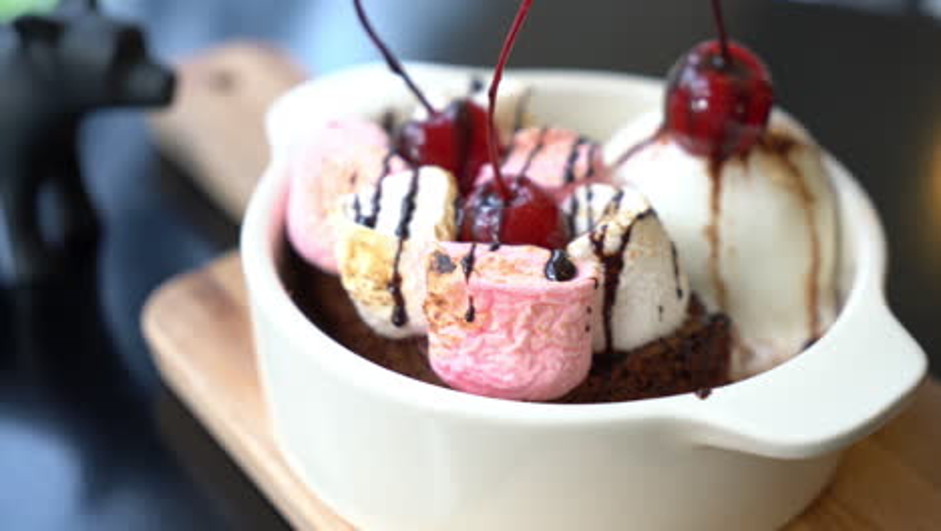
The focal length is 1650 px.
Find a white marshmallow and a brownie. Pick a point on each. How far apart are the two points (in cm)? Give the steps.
White marshmallow: pixel (385, 244), depth ≈ 28.4 cm
Brownie: pixel (608, 371), depth ≈ 29.4 cm
Difference across the image ≈ 4.5 cm
Depth difference = 29.4 - 28.4 = 1.0 cm
Total distance = √(difference across the image² + depth difference²) = √(4.5² + 1.0²) = 4.6 cm
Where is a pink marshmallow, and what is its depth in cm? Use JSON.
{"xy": [507, 322], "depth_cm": 27.1}
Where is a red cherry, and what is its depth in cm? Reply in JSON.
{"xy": [718, 99], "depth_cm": 30.5}
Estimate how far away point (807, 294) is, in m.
0.317
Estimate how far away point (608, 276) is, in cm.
28.4
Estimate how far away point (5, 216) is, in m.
0.378
